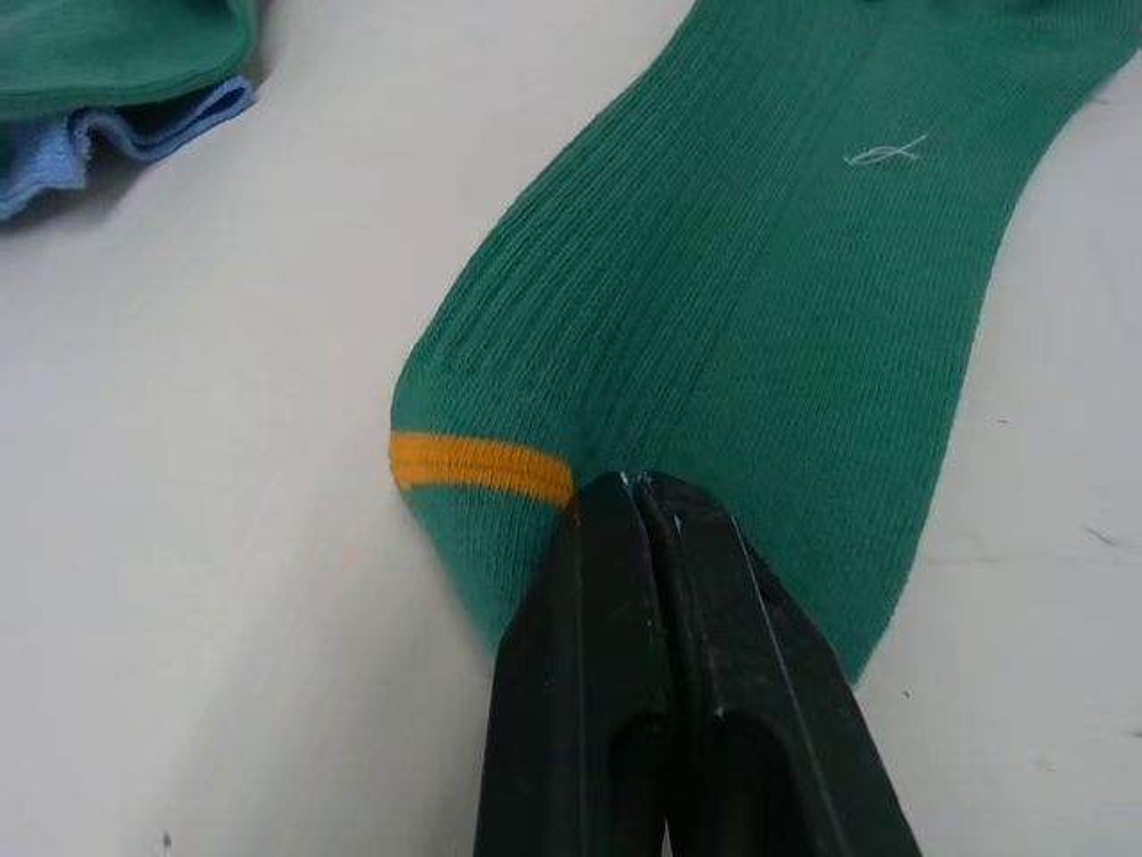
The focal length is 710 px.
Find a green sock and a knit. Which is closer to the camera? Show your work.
Green sock: at (727, 299), depth ≈ 11.8 cm
Knit: at (74, 54), depth ≈ 15.0 cm
Compare the depths: 11.8 < 15.0
Closer: green sock
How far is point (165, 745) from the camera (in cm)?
9.2
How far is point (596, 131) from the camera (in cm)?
13.1
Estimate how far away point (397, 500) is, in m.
0.106
